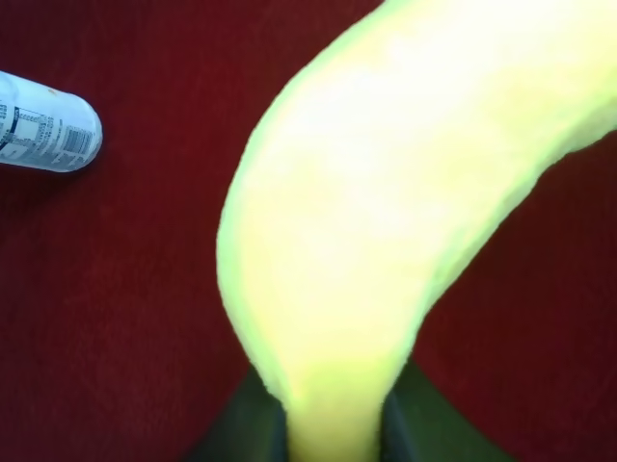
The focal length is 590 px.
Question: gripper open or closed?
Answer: Partly open, yellow object between the jaws

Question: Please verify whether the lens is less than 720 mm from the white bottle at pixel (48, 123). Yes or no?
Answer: Yes

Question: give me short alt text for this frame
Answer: Bright curved yellow object at the gripper above a dark red surface, with a pale container at the left.

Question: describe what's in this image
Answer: A large, overexposed, curved yellow-green object with a soft-looking edge extends up from between the blurry dark gripper jaws, over a dark red surface with a whitish labelled cylindrical container lying at the left edge.

